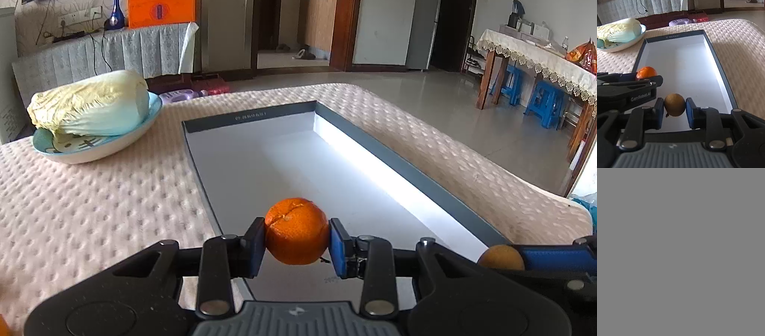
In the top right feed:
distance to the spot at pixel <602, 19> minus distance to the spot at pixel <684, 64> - 50.7 in.
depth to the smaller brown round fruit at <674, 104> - 5.4 in.
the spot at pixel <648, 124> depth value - 3.7 in.
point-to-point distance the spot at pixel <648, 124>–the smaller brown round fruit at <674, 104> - 1.8 in.
